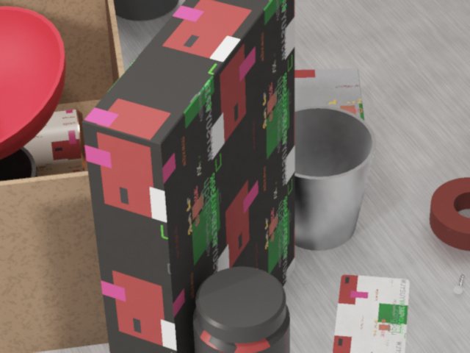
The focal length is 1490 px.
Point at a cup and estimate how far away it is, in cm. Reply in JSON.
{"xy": [328, 155], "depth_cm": 122.1}
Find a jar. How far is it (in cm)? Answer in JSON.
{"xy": [241, 313], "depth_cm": 95.4}
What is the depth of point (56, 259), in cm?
106.8
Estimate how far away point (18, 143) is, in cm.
108.0
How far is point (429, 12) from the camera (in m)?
1.447
